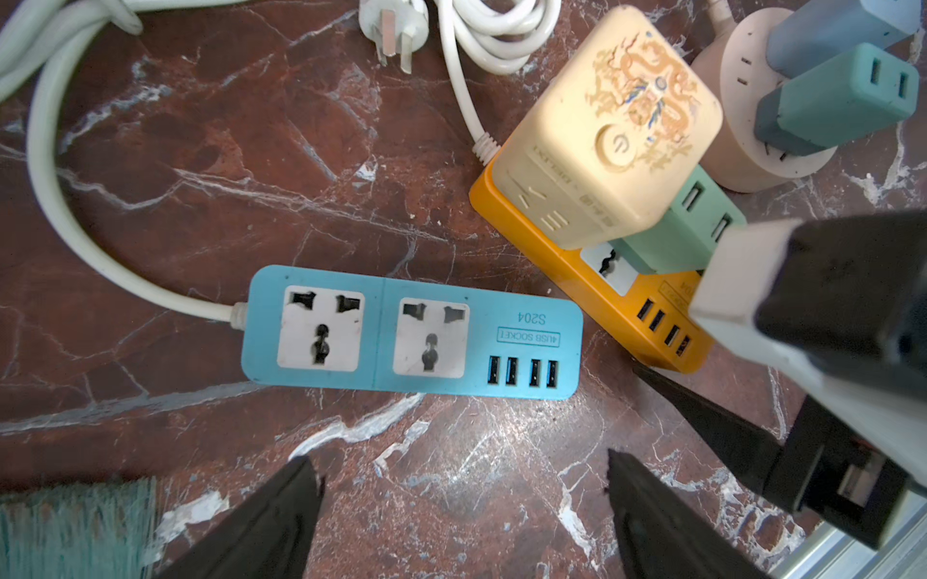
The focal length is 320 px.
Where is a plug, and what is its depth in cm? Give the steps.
Position in the image: (394, 20)
Opposite edges: (366, 37), (427, 37)
Size in pixels = 427 - 366 = 61 px
Real size ≈ 3.2 cm
Depth = focal length * real size / size in pixels = 320 * 3.2 / 61 = 16.8 cm
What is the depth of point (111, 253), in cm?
15.5
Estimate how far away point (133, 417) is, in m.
0.155
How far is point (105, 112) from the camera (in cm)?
15.5
